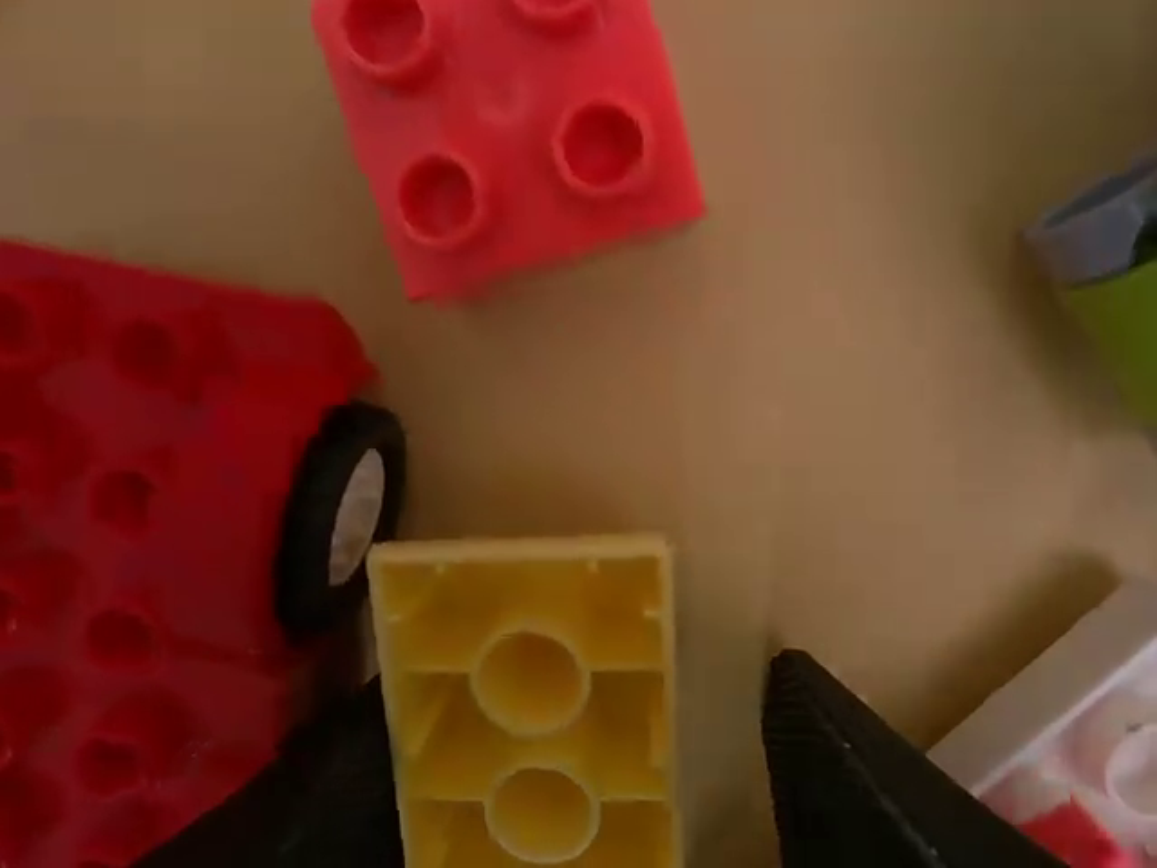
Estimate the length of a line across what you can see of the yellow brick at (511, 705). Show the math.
Actual span: about 2.9 cm
Edges: (388, 709), (673, 701)
Span in the image = sqrt((673 - 388)^2 + (709 - 701)^2) = 285 px
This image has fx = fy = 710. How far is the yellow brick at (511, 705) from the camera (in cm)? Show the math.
Depth = focal length * actual span / span in the image = 710 * 2.9 / 285 = 7.2 cm
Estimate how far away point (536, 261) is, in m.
0.07
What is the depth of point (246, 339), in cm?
7.8
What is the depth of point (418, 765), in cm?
7.4
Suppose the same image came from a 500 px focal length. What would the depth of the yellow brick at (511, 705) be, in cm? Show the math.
Depth = focal length * actual span / span in the image = 500 * 2.9 / 285 = 5.1 cm
